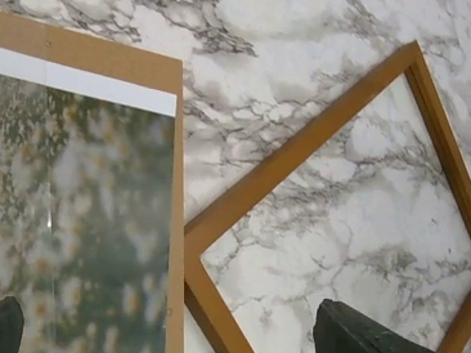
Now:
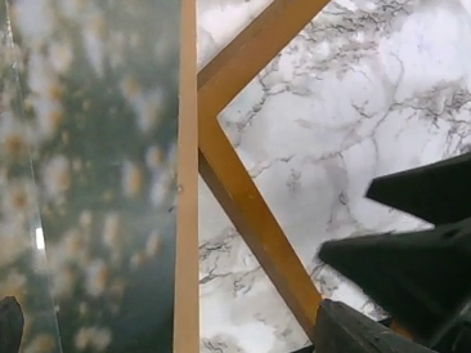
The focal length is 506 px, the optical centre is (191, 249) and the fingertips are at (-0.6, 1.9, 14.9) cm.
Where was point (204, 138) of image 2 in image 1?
[189, 274]
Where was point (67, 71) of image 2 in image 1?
[86, 214]
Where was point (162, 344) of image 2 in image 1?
out of view
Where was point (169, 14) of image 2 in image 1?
[163, 180]
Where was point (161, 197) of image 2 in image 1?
[153, 316]
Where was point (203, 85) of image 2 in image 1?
[189, 233]
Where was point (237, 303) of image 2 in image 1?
out of view
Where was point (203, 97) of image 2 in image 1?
[189, 241]
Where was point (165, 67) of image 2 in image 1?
[159, 216]
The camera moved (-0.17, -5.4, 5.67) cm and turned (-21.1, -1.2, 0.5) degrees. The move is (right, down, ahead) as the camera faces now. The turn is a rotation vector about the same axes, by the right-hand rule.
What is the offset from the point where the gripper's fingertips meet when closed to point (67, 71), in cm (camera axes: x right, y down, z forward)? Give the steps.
Same point in image 1: (86, 214)
Lens distortion: small
With the camera's turn undone = (86, 214) rotated by (21.1, 1.2, -0.5) degrees = (86, 14)
Shift in y = 14 − 71 = -57 px
Pixels from centre = 14 − 249 = -235 px
Depth = (focal length × move down − pixels from centre × move ahead) ÷ shift = (506 × (-5.4) − (-235) × 5.67) ÷ (-57) = (-2732.4 − (-1332.45)) ÷ (-57) = -1399.95 ÷ (-57) = 24.6 cm
Right of the camera = (x − centre x) × depth ÷ focal length = (67 − 191) × 24.6 ÷ 506 = -6.0 cm
Down from the camera = (y − centre y) × depth ÷ focal length = (71 − 249) × 24.6 ÷ 506 = -8.7 cm
From the fingertips = (right, down, depth) − fingertips = (-6.0, -8.7, 24.6) − (-0.6, 1.9, 14.9) = (-5.4, -10.6, 9.7) cm
Between the fingers? no
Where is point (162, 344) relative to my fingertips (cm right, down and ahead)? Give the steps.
Same point in image 1: out of view, so can't triangulate
Depth ≈ 32.3 cm
Right of the camera = (x − centre x) × depth ÷ focal length = (162 − 191) × 32.3 ÷ 506 = -1.9 cm
Down from the camera = (y − centre y) × depth ÷ focal length = (344 − 249) × 32.3 ÷ 506 = 6.1 cm
From the fingertips = (right, down, depth) − fingertips = (-1.9, 6.1, 32.3) − (-0.6, 1.9, 14.9) = (-1.3, 4.2, 17.4) cm
Between the fingers? no
